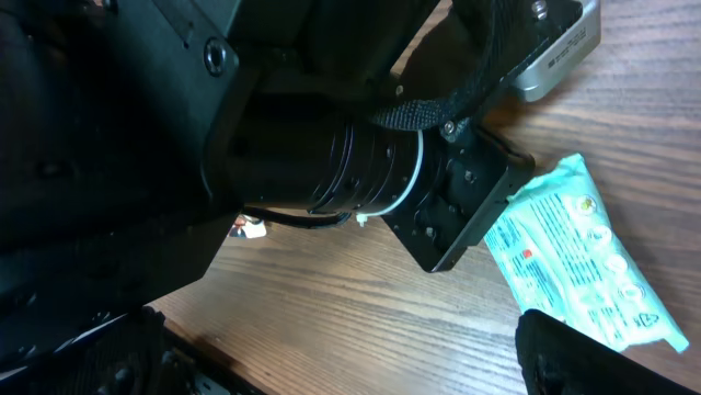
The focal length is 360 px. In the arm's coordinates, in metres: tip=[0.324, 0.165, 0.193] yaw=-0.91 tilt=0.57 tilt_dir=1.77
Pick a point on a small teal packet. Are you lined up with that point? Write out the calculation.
Small teal packet: at (575, 279)
Spot straight below the gripper: (435, 243)
Gap right in the picture ≈ 0.063 m
Gap up in the picture ≈ -0.040 m
Picture right, in the arm's axes = (cos(yaw), sin(yaw)) = (cos(-0.91), sin(-0.91)) = (0.614, -0.790)
Picture up, in the arm's axes = (-sin(yaw), cos(yaw)) = (0.790, 0.614)
Move = gap right × picture right + gap up × picture up = 0.063 × (0.614, -0.790) + (-0.040) × (0.790, 0.614) = (0.007, -0.074) m
Target = tip + move = (0.324, 0.165) + (0.007, -0.074) = (0.331, 0.091) m
Distance to move = √(0.007² + (-0.074)²) = 0.074 m
Lined up (within 0.02 m)? 0.074 ≥ 0.02, so no
